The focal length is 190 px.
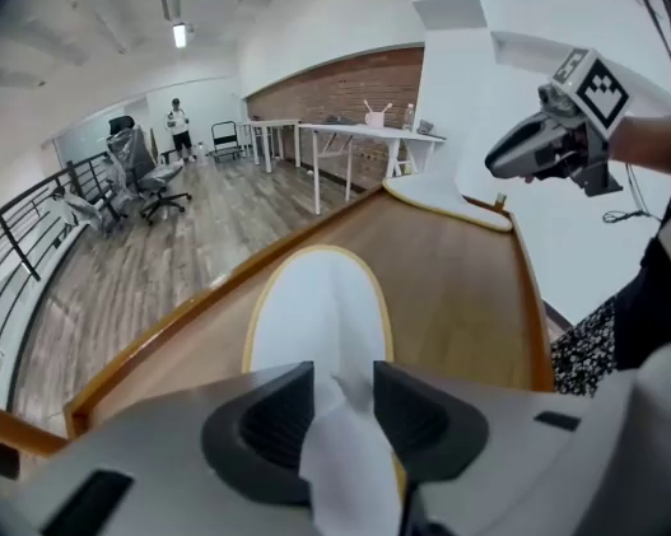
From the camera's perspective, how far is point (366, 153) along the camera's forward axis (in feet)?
5.78

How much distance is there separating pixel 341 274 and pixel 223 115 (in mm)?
6132

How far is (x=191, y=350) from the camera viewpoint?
0.395 feet

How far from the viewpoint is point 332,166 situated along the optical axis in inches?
90.94

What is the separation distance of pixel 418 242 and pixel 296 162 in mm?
3432

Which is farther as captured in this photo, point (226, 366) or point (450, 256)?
point (450, 256)

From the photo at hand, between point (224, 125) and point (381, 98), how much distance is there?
3.85 metres

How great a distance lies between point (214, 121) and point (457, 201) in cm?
603.4

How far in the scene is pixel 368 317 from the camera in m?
0.13

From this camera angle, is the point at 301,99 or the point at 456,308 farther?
the point at 301,99

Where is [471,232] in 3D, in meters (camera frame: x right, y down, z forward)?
(0.224, -0.060, 0.272)

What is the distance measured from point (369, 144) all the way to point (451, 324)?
2.00 m

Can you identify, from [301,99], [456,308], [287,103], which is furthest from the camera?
[287,103]

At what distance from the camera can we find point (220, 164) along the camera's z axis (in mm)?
3360

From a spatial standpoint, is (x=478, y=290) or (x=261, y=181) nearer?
(x=478, y=290)

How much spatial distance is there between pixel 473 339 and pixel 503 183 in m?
1.33

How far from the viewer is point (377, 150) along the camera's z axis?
163.4 centimetres

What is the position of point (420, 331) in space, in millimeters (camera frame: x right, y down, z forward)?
(71, 54, 147)

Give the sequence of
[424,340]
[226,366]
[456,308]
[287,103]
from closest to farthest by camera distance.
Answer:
[226,366] < [424,340] < [456,308] < [287,103]

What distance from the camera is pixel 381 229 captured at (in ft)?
0.87

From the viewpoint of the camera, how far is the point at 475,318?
15.4 centimetres

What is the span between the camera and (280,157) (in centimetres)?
339.5

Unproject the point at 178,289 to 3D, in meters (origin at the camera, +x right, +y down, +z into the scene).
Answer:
(-0.965, 0.132, 0.997)
